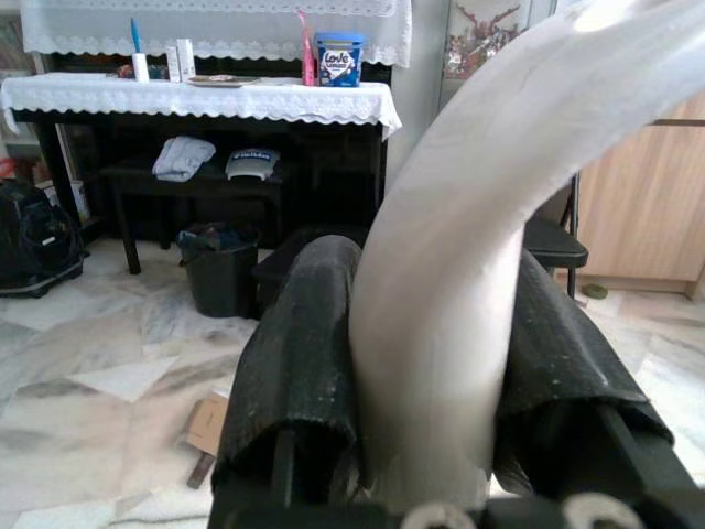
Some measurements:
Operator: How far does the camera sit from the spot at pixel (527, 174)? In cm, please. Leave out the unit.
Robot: 7.2
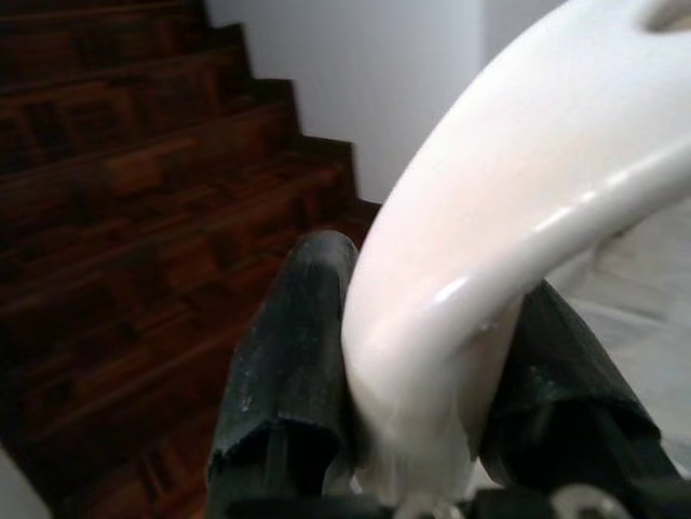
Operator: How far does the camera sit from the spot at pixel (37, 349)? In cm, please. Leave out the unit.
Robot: 84.0
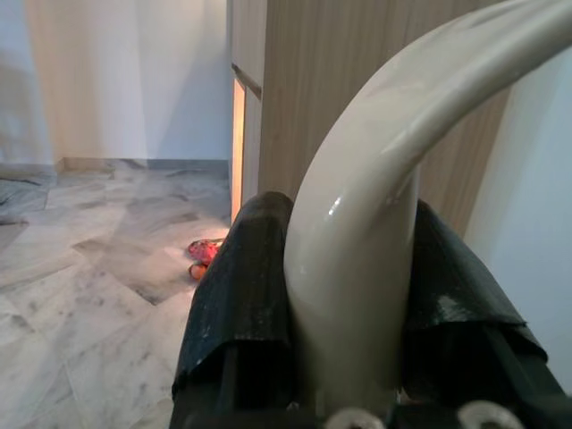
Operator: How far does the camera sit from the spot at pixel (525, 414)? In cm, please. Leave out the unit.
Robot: 6.3
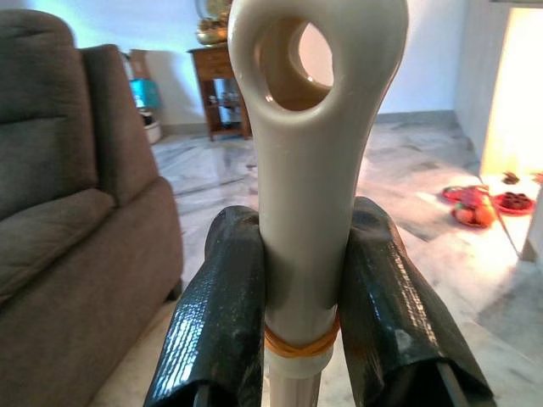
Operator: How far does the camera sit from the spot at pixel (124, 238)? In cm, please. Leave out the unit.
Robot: 94.2
